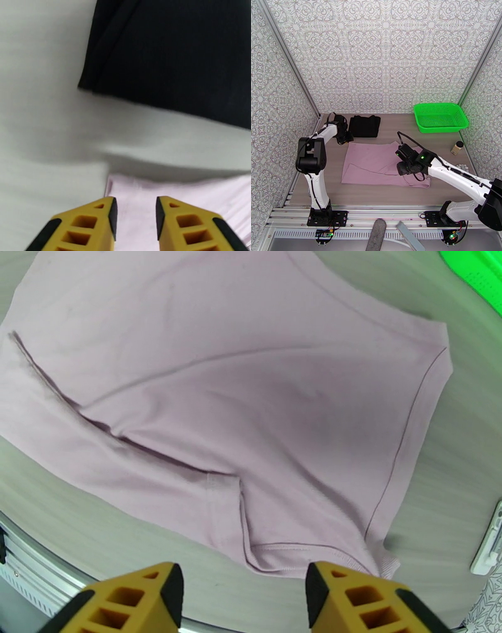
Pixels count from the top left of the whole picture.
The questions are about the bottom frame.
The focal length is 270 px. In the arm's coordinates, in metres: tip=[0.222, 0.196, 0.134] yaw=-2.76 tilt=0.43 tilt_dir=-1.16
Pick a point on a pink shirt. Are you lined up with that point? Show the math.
Pink shirt: pixel (251, 395)
Where the gripper would land: (254, 497)
Error right in the image ≈ -0.001 m
Error up in the image ≈ 0.082 m
Image right, in the arm's axes = (cos(yaw), sin(yaw)) = (cos(-2.76), sin(-2.76)) = (-0.928, -0.372)
Image up, in the arm's axes = (-sin(yaw), cos(yaw)) = (0.372, -0.928)
Move = error right × image right + error up × image up = -0.001 × (-0.928, -0.372) + 0.082 × (0.372, -0.928) = (0.031, -0.076) m
New position = tip + move = (0.222, 0.196) + (0.031, -0.076) = (0.253, 0.120) m
Length of the move = √(0.031² + (-0.076)²) = 0.082 m
Lined up (within 0.02 m)? 0.082 ≥ 0.02, so no
